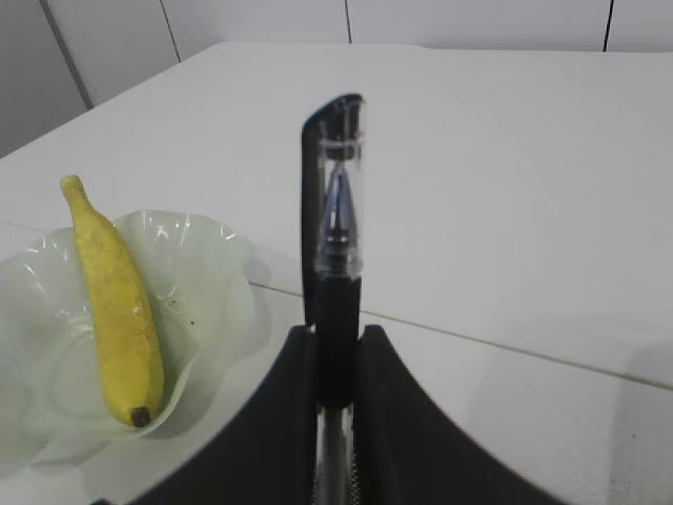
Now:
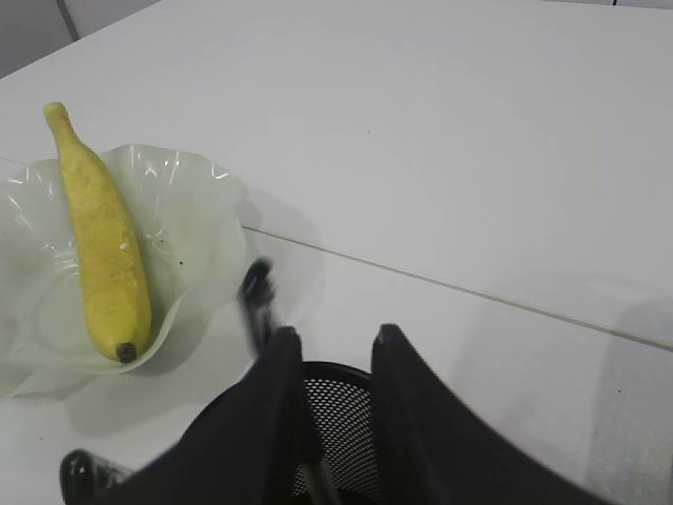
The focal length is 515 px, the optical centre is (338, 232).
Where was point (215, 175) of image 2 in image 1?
[224, 235]
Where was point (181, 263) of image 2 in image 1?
[192, 323]
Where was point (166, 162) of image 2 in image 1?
[177, 225]
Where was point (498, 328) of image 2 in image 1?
[509, 377]
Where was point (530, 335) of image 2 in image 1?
[540, 382]
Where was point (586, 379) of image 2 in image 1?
[599, 425]
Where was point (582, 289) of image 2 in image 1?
[589, 333]
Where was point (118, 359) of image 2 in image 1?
[132, 423]
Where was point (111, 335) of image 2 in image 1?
[125, 399]
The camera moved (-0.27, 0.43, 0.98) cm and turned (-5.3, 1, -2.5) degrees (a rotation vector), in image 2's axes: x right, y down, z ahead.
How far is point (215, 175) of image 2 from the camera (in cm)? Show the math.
In image 1: (224, 235)
Lens distortion: small
Corrected for the turn = (224, 235) rotated by (5.3, -1, 2.5) degrees = (215, 182)
Disparity in y = 182 - 175 = 7 px, too small to triangulate
Depth by eye: about 37.8 cm
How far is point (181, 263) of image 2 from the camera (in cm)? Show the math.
In image 1: (192, 323)
Lens distortion: small
Corrected for the turn = (192, 323) rotated by (5.3, -1, 2.5) degrees = (181, 268)
Disparity in y = 268 - 263 = 5 px, too small to triangulate
Depth by eye: about 37.6 cm
